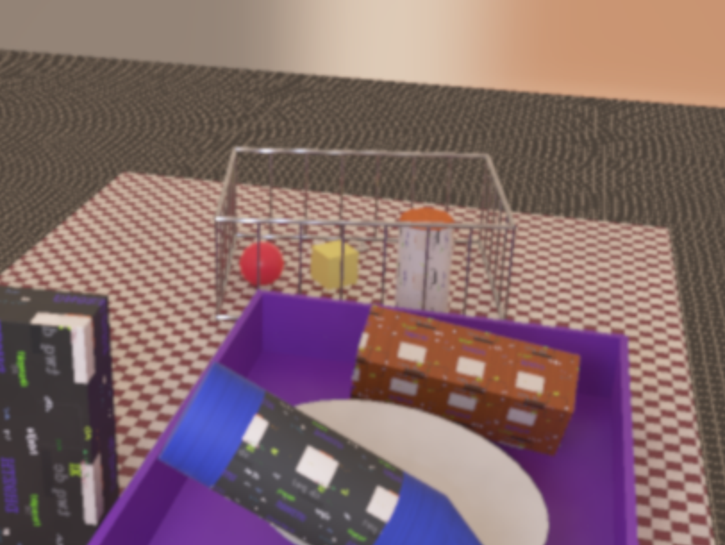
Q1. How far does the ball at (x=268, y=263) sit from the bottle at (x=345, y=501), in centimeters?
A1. About 68.1 cm.

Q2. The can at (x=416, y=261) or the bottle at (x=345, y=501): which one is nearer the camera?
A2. The bottle.

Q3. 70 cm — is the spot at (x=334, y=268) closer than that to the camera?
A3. No.

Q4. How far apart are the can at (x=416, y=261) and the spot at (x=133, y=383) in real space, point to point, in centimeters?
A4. About 36.2 cm.

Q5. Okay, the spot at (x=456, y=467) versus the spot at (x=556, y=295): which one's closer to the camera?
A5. The spot at (x=456, y=467).

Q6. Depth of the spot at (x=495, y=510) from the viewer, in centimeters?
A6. About 92.7 cm.

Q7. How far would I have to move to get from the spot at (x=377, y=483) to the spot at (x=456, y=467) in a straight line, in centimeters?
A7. About 24.1 cm.

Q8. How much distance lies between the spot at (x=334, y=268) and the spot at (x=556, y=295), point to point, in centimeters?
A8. About 28.3 cm.

